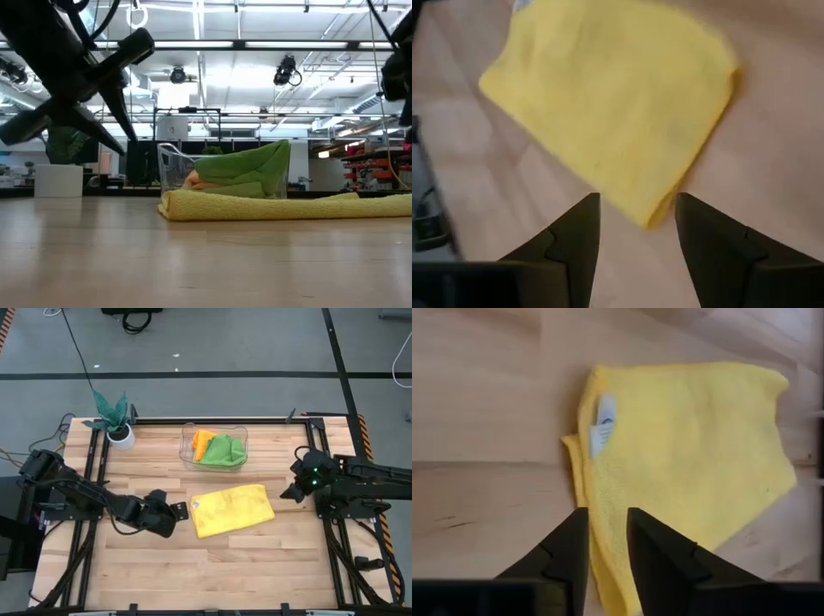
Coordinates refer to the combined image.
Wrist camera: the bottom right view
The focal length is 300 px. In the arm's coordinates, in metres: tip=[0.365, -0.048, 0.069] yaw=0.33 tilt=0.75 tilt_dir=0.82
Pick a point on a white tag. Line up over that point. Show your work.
White tag: pixel (606, 427)
Spot straight below the gripper: (517, 504)
Offset right in the image ≈ 0.058 m
Offset up in the image ≈ 0.047 m
Image right, in the arm's axes = (cos(yaw), sin(yaw)) = (cos(0.33), sin(0.33)) = (0.946, 0.324)
Image up, in the arm's axes = (-sin(yaw), cos(yaw)) = (-0.324, 0.946)
Move = offset right × image right + offset up × image up = 0.058 × (0.946, 0.324) + 0.047 × (-0.324, 0.946) = (0.040, 0.063) m
Goal = tip + move = (0.365, -0.048) + (0.040, 0.063) = (0.405, 0.015) m
Length of the move = √(0.040² + 0.063²) = 0.075 m
Lined up to begin with (within 0.02 m)? 0.075 ≥ 0.02, so no
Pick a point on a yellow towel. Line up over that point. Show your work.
Yellow towel: pixel (691, 461)
Spot straight below the gripper: (517, 504)
Offset right in the image ≈ 0.163 m
Offset up in the image ≈ 0.026 m
Image right, in the arm's axes = (cos(yaw), sin(yaw)) = (cos(0.33), sin(0.33)) = (0.946, 0.324)
Image up, in the arm's axes = (-sin(yaw), cos(yaw)) = (-0.324, 0.946)
Move = offset right × image right + offset up × image up = 0.163 × (0.946, 0.324) + 0.026 × (-0.324, 0.946) = (0.146, 0.077) m
Goal = tip + move = (0.365, -0.048) + (0.146, 0.077) = (0.511, 0.029) m
Length of the move = √(0.146² + 0.077²) = 0.165 m
Lined up to begin with (within 0.02 m)? 0.165 ≥ 0.02, so no
